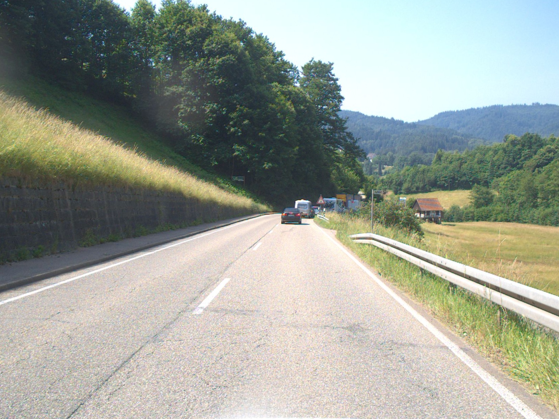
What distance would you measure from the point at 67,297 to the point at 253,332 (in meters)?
4.14

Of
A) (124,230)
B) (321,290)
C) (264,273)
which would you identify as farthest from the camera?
(124,230)

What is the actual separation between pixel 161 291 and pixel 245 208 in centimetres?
6298

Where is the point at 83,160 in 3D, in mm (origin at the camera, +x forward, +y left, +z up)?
(19144, 6559, 1566)

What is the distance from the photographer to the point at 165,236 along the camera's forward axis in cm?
2615

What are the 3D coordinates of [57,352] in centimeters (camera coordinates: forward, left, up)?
(608, 236, -145)

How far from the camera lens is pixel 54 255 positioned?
51.4 feet

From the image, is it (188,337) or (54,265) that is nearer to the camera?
(188,337)

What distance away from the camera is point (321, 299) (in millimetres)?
9704

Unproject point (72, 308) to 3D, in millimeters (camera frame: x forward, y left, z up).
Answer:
(8533, 3086, -1415)

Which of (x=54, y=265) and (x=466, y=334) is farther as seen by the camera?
(x=54, y=265)

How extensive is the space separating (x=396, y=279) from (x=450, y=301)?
3474 millimetres

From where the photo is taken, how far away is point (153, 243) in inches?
841

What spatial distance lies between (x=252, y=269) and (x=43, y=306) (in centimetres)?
614

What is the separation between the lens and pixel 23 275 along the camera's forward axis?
11.7 m

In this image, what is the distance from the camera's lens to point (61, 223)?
658 inches

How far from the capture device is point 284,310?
8.52 metres

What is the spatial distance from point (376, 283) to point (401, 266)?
77 cm

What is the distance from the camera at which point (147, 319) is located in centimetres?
773

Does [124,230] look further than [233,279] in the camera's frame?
Yes

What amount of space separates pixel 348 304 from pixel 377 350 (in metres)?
2.88

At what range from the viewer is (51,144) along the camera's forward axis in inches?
738

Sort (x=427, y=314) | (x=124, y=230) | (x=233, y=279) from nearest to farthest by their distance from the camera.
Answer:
(x=427, y=314) → (x=233, y=279) → (x=124, y=230)
